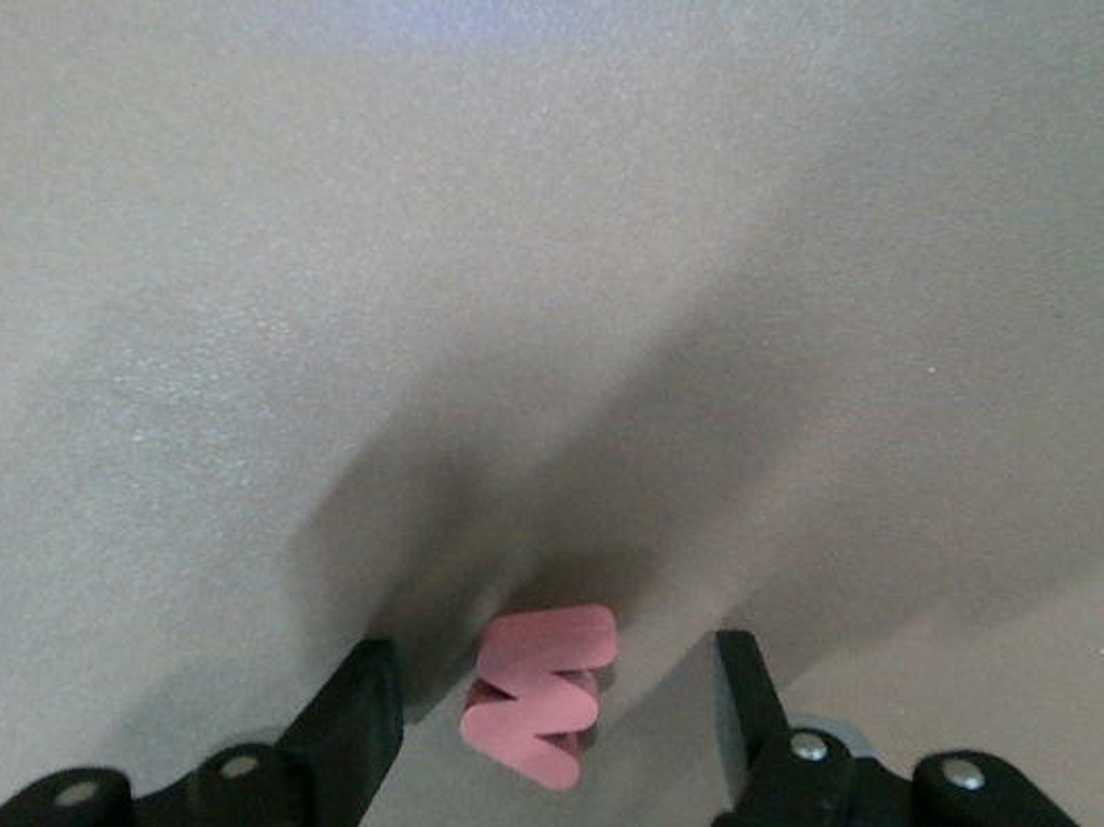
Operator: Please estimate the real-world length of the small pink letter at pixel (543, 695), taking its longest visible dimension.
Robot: 3.2 cm
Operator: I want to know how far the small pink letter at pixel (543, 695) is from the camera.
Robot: 14.4 cm
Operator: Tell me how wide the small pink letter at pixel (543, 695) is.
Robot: 2.3 cm
